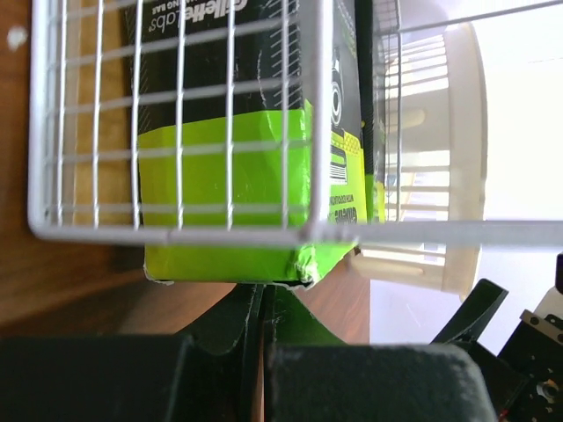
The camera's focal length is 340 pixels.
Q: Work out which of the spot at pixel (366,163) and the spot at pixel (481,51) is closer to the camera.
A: the spot at pixel (366,163)
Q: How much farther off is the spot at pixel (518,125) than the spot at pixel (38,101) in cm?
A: 59.6cm
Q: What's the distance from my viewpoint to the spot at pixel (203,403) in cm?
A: 4.5cm
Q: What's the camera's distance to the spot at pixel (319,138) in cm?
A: 6.2cm
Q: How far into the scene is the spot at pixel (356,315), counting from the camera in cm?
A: 60.1cm
